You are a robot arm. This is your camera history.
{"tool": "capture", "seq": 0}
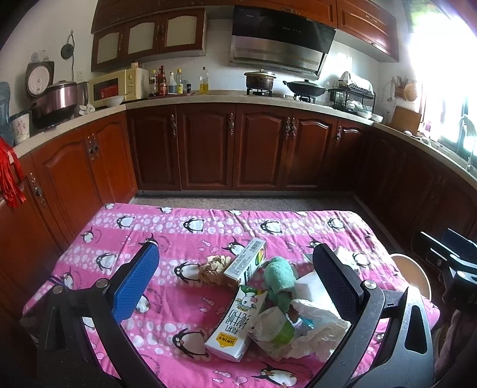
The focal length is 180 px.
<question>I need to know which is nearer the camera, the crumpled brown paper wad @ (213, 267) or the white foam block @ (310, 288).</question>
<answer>The white foam block.</answer>
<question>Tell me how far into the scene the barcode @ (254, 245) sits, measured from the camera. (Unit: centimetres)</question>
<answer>About 33.0 cm.</answer>
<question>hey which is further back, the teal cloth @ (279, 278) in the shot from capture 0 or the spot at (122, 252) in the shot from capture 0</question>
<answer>The spot at (122, 252) in the shot from capture 0.</answer>
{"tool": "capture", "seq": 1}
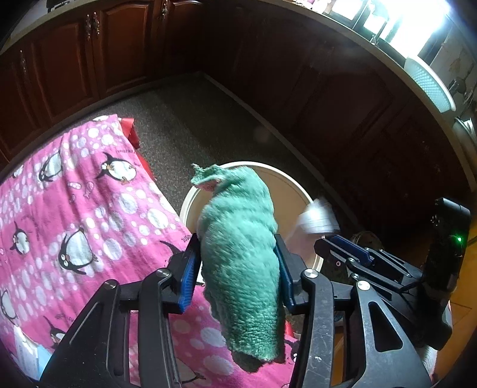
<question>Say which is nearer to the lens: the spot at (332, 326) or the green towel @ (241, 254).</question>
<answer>The spot at (332, 326).</answer>
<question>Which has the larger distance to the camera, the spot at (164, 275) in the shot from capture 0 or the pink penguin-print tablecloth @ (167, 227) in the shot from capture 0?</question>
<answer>The pink penguin-print tablecloth @ (167, 227) in the shot from capture 0.</answer>
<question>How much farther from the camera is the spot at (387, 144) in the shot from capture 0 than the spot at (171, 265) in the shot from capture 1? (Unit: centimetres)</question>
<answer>97.9 cm.</answer>
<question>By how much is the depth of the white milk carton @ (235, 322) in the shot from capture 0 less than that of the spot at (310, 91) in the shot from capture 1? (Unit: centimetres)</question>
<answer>54.9 cm.</answer>
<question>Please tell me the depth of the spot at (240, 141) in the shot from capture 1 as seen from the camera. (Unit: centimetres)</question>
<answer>About 102.3 cm.</answer>
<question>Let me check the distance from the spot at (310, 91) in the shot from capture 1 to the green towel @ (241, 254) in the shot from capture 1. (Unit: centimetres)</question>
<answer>About 94.7 cm.</answer>
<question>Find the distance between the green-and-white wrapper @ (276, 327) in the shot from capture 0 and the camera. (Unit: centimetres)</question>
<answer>About 19.3 cm.</answer>
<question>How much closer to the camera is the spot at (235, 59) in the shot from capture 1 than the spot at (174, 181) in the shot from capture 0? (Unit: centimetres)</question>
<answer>43.4 cm.</answer>
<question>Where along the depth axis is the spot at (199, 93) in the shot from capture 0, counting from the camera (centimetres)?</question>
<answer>About 127.2 cm.</answer>
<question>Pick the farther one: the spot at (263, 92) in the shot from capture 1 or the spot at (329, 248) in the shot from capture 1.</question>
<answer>The spot at (263, 92) in the shot from capture 1.</answer>
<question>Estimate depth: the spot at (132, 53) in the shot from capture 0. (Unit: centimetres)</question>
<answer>About 102.4 cm.</answer>
